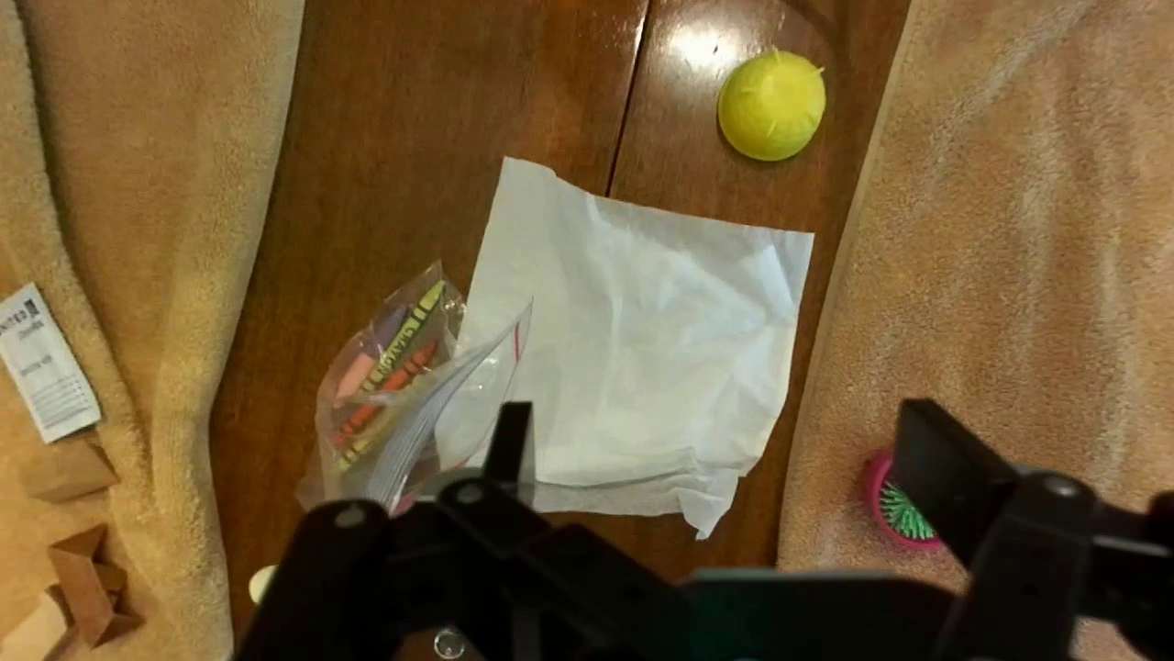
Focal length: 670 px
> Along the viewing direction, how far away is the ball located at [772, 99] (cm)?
Close to 35.1 centimeters.
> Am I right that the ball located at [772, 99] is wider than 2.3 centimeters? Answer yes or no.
Yes
